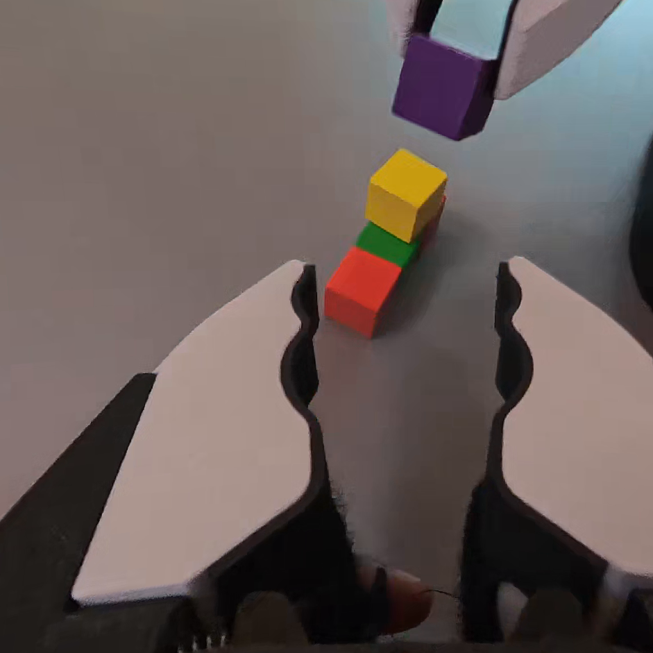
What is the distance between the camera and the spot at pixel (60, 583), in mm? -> 69
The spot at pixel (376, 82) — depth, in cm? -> 27
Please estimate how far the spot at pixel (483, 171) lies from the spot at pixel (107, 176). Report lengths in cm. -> 16
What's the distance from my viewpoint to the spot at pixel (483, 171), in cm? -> 24
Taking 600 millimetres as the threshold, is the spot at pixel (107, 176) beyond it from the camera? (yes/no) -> No.
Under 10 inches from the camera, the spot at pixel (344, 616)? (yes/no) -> Yes.
